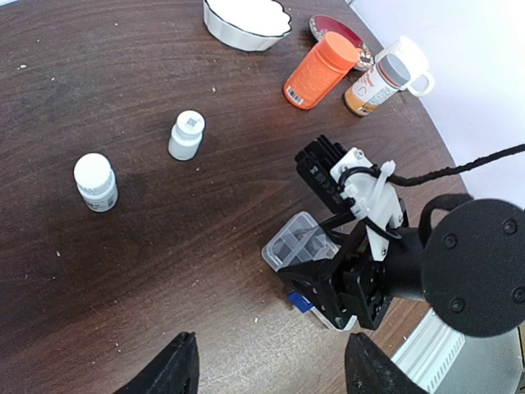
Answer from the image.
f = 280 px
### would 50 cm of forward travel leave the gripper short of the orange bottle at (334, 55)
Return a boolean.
False

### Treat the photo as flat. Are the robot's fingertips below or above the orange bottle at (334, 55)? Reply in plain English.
In the photo, the robot's fingertips are below the orange bottle at (334, 55).

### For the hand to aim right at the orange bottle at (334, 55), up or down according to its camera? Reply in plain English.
Up in the wrist-cam view.

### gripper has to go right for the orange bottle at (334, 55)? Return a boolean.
True

